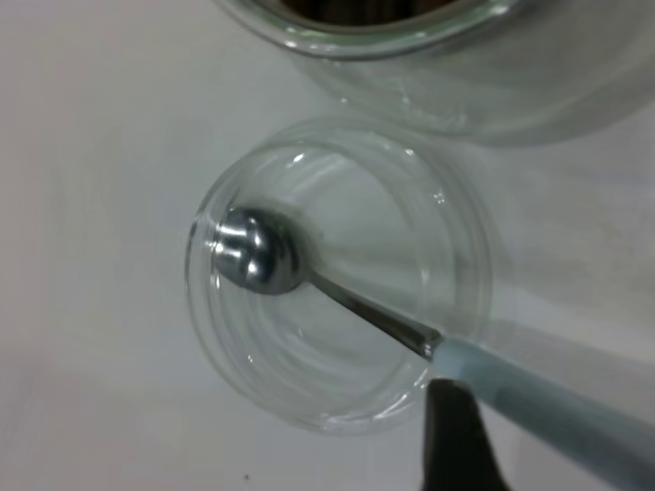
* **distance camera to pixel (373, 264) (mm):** 190
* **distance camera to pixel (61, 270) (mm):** 255
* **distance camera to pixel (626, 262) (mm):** 157
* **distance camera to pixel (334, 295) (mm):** 196
